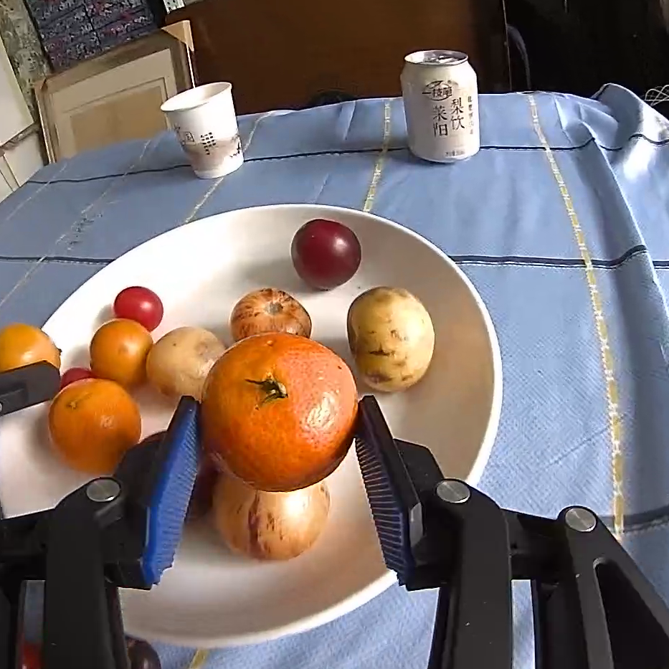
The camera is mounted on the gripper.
Depth-wise, the tan round fruit @ (179, 362) or the tan oval fruit @ (391, 326): which comes first?
the tan oval fruit

Grasp planning: width of the mandarin @ (279, 397)?
0.040 metres

Looking at this photo, what's the depth of the mandarin @ (279, 397)?
0.106 metres

Looking at the tan oval fruit @ (391, 326), how wide is it?
0.036 metres

